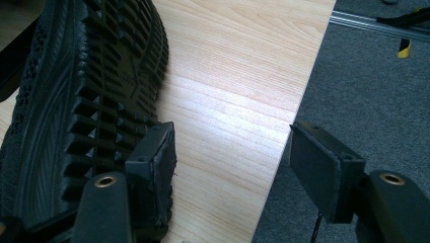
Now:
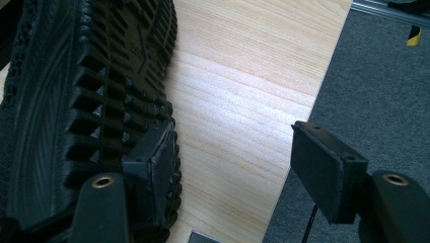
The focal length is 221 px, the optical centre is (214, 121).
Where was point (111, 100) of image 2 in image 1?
[104, 124]
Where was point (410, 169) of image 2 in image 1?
[411, 179]
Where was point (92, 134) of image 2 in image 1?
[87, 153]
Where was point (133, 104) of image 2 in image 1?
[125, 126]
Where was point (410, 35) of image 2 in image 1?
[400, 48]
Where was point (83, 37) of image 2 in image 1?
[81, 72]
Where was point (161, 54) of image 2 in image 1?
[153, 79]
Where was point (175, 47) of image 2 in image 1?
[167, 71]
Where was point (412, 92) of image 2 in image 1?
[407, 102]
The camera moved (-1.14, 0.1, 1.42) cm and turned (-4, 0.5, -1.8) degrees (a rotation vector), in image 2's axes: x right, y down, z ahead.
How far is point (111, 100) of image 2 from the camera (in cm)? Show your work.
Match in image 1: (104, 124)
Lens distortion: small
With the camera's turn undone = (104, 124) rotated by (4, -0.5, 1.8) degrees = (102, 105)
Shift in x = 102 - 111 = -9 px, too small to triangulate
Depth ~ 9.6 cm
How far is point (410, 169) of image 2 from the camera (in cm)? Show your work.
Match in image 1: (411, 179)
Lens distortion: small
With the camera's turn undone = (411, 179) rotated by (4, -0.5, 1.8) degrees = (403, 168)
Shift in x = 403 - 410 = -7 px, too small to triangulate
Depth ~ 72.9 cm
